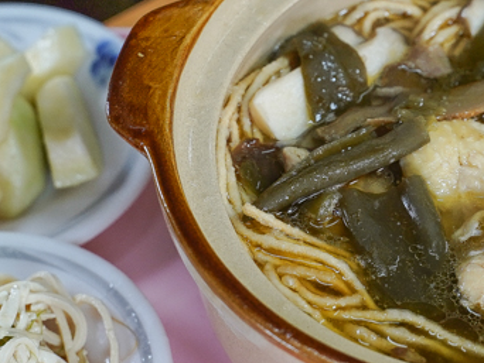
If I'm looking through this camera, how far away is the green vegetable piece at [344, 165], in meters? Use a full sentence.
The camera sees the green vegetable piece at [344, 165] at a depth of 0.451 meters.
